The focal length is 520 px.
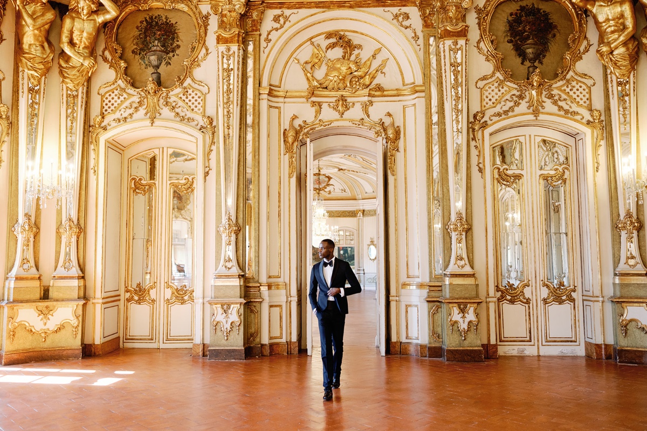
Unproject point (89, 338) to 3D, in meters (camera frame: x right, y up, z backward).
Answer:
(-3.33, -1.75, -7.38)

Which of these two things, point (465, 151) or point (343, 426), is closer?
point (343, 426)

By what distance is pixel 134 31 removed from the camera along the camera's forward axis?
7.87 meters

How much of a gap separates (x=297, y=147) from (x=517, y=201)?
3350 mm

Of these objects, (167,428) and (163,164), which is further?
(163,164)

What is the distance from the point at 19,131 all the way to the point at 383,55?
5331mm

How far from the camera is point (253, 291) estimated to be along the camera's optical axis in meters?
7.42

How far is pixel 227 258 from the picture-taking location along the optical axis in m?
7.29

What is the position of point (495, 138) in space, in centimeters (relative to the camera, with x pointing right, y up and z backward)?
(253, 113, -764)

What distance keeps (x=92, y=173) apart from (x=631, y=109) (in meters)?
7.66

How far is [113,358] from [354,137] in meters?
4.82

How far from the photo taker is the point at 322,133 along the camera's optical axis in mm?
8109

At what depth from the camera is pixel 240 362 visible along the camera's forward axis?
6.89m

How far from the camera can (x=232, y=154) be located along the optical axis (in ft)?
24.4

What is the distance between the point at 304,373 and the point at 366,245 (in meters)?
16.7

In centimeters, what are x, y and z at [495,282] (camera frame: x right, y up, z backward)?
(245, -95, -740)

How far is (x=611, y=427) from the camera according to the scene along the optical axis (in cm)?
411

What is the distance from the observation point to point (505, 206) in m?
7.61

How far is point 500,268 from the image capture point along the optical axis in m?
7.45

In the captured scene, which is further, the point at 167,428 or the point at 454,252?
the point at 454,252

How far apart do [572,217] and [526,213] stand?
2.18ft
